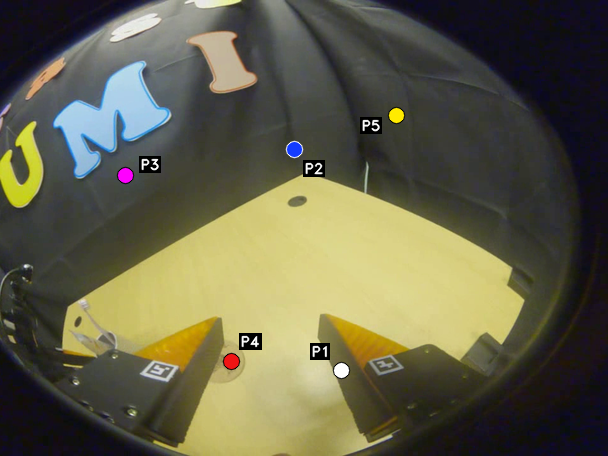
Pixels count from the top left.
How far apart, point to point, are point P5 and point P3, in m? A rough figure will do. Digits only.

0.86

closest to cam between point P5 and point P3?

point P3

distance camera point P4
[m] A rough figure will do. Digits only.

0.24

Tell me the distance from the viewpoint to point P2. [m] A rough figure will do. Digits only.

0.70

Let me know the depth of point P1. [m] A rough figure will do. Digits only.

0.09

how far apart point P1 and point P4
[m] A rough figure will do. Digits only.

0.24

